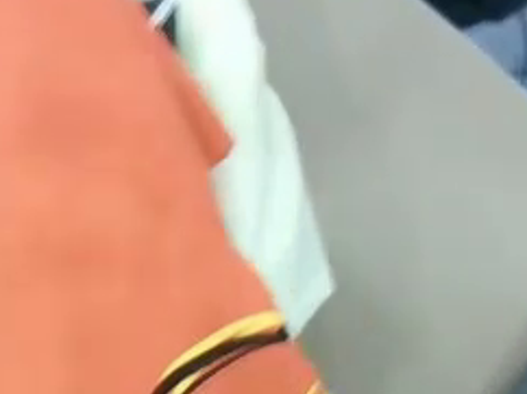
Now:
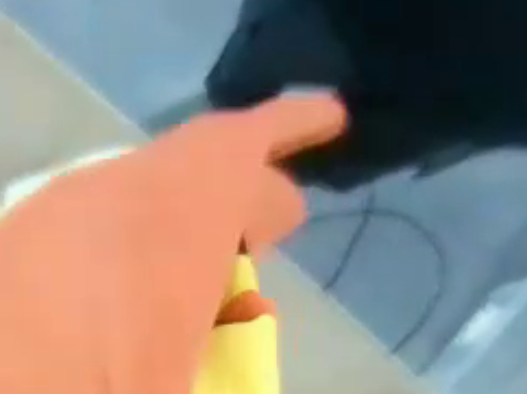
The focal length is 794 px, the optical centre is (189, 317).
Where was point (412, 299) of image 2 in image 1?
out of view
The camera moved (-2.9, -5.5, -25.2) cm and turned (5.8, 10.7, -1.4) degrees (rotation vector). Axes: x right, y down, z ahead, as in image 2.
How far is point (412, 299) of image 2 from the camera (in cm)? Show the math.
Match in image 1: out of view, so can't triangulate
Depth ≈ 158.2 cm
